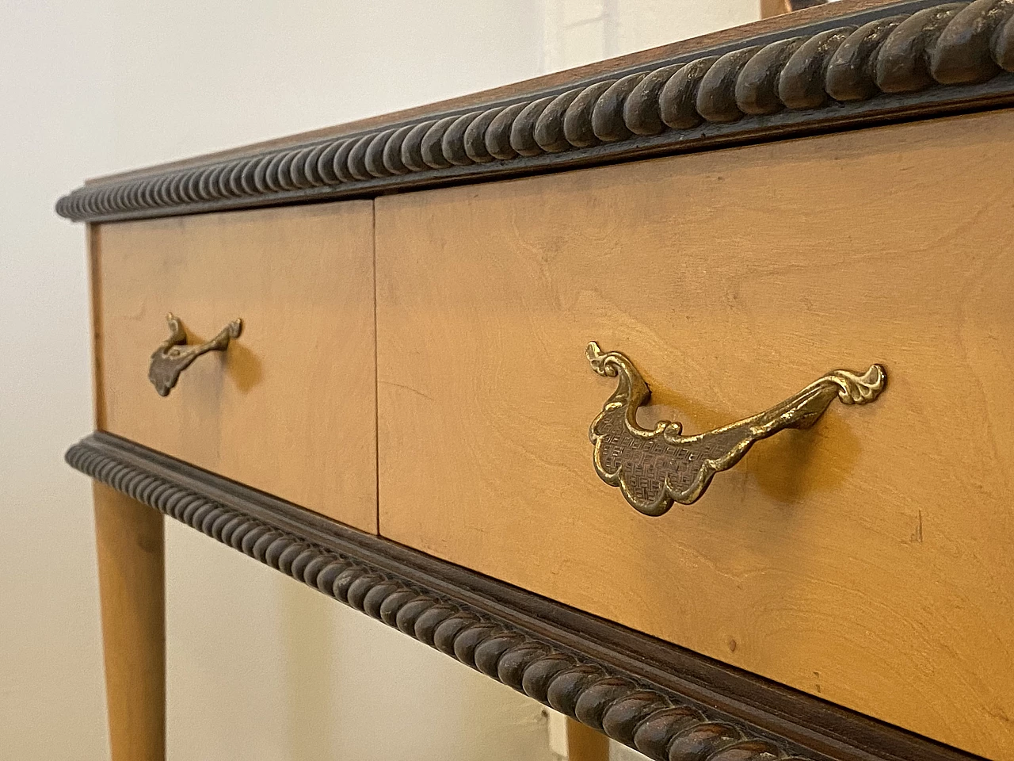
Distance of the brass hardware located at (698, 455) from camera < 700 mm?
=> Yes.
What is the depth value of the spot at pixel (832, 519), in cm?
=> 42.0 cm.
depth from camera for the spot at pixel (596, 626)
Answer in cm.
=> 48.4 cm.
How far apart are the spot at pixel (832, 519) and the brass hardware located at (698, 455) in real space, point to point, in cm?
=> 3.9 cm.
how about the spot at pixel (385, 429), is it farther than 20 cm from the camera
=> Yes.
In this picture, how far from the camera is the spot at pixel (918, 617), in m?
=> 0.405 m.
